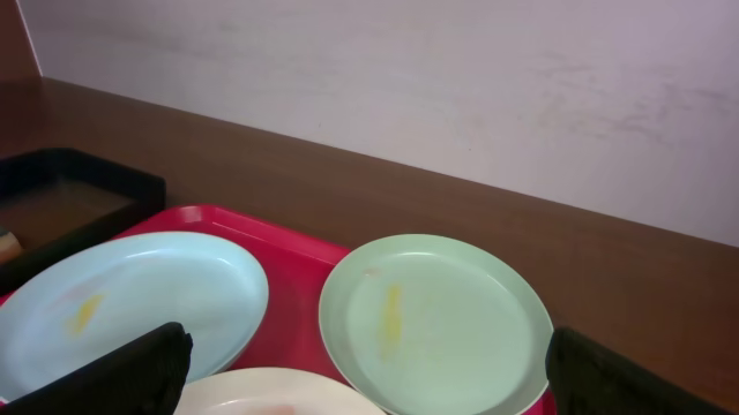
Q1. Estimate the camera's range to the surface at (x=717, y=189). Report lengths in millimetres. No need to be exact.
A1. 480 millimetres

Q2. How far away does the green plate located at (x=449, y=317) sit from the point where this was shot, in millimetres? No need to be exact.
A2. 316 millimetres

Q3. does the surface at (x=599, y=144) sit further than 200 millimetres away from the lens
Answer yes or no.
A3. Yes

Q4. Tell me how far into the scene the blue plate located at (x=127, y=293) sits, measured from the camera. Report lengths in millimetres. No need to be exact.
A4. 302 millimetres

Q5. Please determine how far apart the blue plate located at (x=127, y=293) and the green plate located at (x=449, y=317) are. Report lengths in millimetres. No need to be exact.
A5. 266 millimetres

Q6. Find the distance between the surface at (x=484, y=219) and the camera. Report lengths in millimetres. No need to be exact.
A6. 489 millimetres

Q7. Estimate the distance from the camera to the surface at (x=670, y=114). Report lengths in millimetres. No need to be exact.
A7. 463 millimetres

